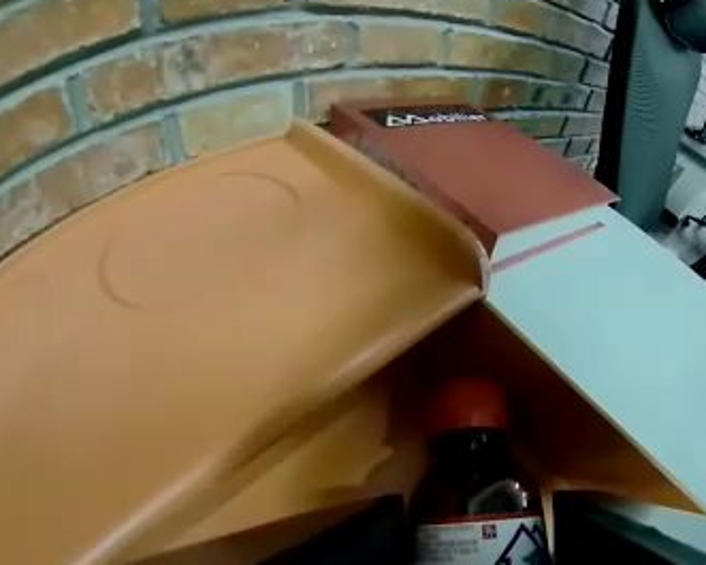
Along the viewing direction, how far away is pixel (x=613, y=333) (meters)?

approx. 0.16 meters

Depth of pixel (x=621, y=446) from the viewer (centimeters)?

approx. 7 centimeters

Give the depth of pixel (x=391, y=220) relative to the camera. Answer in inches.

approx. 5 inches

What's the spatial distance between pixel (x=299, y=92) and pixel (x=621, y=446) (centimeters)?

approx. 37 centimeters

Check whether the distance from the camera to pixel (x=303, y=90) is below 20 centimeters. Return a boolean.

false

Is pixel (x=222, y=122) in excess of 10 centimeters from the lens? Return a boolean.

true

